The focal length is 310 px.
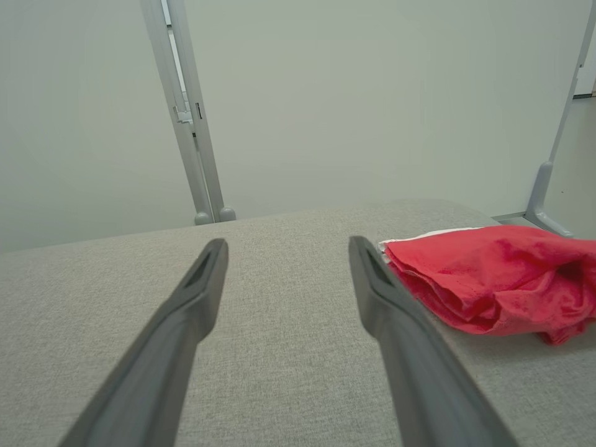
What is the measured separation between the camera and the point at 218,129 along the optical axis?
2.095 ft

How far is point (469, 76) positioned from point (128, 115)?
2.485 feet

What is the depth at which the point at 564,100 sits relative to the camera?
2.739 feet

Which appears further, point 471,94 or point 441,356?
point 471,94

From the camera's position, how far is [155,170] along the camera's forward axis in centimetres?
65.6

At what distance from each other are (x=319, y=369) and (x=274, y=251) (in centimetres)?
15.8

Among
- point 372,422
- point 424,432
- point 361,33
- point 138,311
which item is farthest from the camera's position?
point 361,33

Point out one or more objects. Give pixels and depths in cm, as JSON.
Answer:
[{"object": "folded garment", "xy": [513, 279], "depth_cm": 22.7}]

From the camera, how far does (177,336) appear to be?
7.0 cm

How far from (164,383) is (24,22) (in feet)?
2.376

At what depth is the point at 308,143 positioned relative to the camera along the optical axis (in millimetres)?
699

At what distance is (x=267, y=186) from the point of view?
72.9 cm

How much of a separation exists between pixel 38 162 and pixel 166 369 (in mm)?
752

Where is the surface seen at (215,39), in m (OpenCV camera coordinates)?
(-0.155, -0.346, 0.559)

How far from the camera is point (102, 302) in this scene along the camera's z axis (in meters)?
0.300

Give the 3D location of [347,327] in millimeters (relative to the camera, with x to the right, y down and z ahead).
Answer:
(41, 87, 257)

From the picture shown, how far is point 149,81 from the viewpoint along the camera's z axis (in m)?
0.571

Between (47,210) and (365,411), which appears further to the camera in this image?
(47,210)
